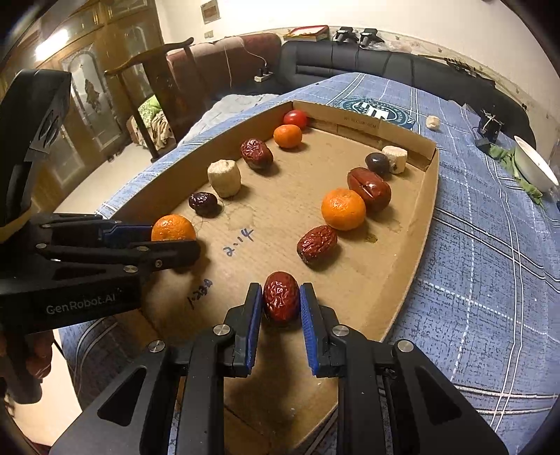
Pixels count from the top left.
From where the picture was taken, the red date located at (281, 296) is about 4.5 inches away.
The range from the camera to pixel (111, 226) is 4.9 inches.
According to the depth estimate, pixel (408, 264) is 4.3 inches from the camera.
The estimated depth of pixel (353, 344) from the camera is 2.7 inches.
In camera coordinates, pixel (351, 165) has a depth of 8.2 inches.
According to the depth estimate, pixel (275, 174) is 8.0 inches from the camera.
